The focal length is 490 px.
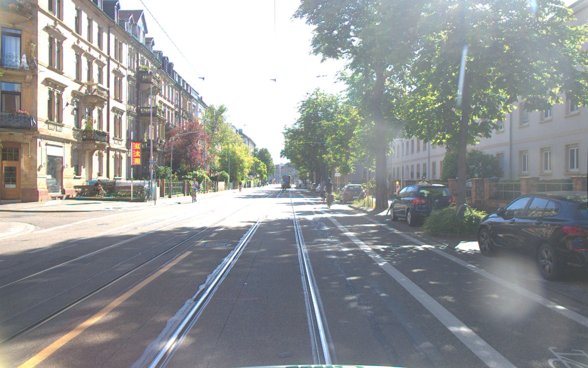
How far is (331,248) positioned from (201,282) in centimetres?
442

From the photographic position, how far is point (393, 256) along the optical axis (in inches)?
413

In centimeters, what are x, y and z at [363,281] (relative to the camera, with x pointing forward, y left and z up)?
(763, -100, -147)

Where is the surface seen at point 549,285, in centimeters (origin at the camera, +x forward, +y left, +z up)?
(800, -406, -161)

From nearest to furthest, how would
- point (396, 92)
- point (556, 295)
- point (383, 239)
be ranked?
1. point (556, 295)
2. point (383, 239)
3. point (396, 92)

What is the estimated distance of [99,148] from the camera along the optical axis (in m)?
42.7

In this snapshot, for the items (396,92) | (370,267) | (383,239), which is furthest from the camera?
(396,92)

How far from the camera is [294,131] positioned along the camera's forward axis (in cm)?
6921

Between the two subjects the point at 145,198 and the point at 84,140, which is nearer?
the point at 145,198

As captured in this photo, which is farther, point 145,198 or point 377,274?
point 145,198

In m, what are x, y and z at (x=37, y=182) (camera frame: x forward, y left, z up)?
(32.82, 17.31, -0.09)

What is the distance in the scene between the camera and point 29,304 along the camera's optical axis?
615cm

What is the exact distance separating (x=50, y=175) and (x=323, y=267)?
103ft

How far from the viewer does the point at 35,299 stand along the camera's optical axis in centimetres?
640

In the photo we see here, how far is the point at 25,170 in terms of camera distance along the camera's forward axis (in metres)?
32.4

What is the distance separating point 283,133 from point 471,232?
5610 centimetres

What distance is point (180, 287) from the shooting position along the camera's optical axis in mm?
7128

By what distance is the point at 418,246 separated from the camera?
12384 millimetres

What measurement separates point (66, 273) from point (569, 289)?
8.03 metres

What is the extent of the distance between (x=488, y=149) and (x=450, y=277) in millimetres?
31929

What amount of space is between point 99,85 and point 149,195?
34.3 feet

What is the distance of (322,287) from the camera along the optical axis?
285 inches

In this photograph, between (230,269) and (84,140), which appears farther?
(84,140)
